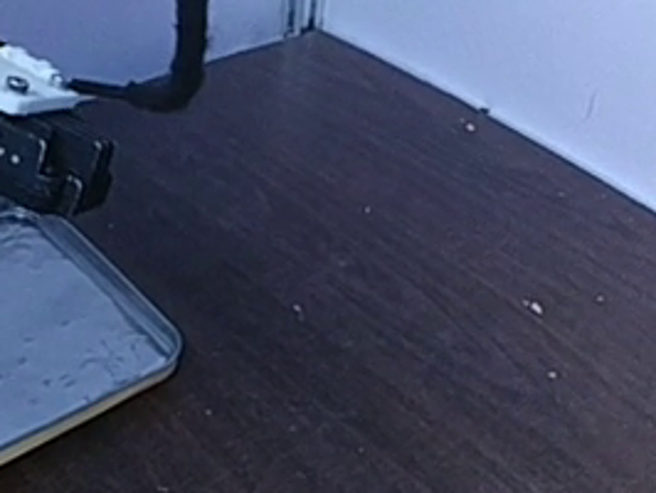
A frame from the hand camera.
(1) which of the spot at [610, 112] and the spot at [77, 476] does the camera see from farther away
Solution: the spot at [610, 112]
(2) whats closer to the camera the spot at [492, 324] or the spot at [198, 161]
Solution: the spot at [492, 324]
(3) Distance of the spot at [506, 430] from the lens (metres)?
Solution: about 0.403 m
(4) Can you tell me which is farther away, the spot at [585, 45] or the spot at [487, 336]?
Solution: the spot at [585, 45]
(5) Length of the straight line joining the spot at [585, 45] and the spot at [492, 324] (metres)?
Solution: about 0.277 m
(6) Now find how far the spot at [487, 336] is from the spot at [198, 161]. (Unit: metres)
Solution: about 0.233 m
